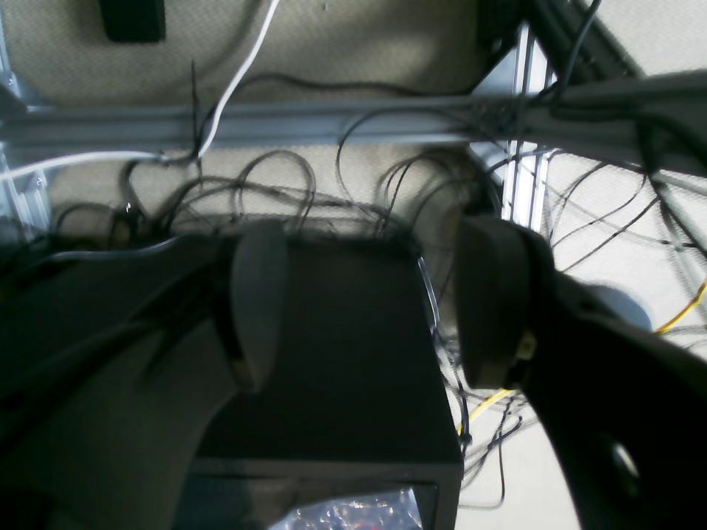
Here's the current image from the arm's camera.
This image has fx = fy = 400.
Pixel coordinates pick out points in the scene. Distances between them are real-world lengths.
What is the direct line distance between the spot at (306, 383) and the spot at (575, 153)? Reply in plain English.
Taking depth into account, the spot at (306, 383) and the spot at (575, 153) are 13.5 inches apart.
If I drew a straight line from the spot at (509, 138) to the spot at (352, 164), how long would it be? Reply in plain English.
The 3D distance between the spot at (509, 138) and the spot at (352, 164) comes to 10.0 inches.
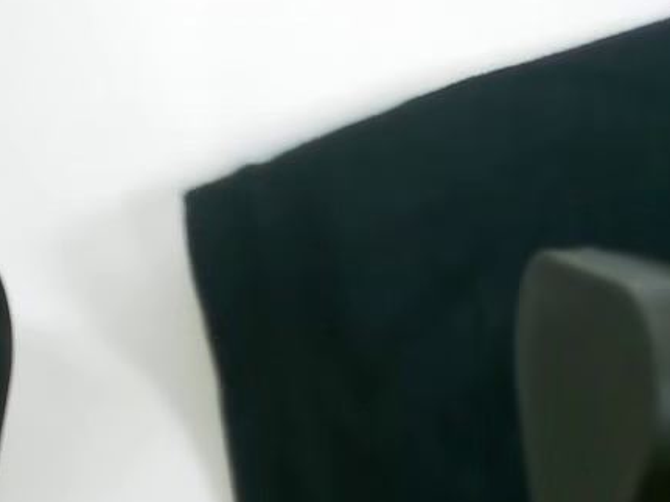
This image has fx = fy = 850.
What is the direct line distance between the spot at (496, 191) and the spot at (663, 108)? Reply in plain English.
Taking depth into account, the spot at (496, 191) and the spot at (663, 108) are 1.7 inches apart.
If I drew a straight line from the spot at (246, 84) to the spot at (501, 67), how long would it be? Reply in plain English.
The 3D distance between the spot at (246, 84) and the spot at (501, 67) comes to 2.4 inches.
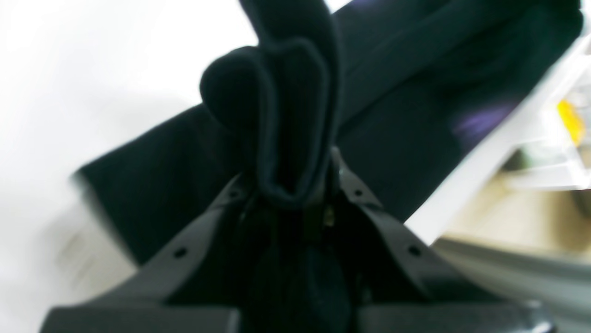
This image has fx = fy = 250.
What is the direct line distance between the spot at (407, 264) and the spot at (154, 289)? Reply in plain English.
Taking depth into account, the spot at (407, 264) and the spot at (154, 289) are 2.1 inches apart.
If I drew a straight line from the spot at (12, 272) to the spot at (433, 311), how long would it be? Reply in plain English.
The 3D distance between the spot at (12, 272) and the spot at (433, 311) comes to 9.9 inches.
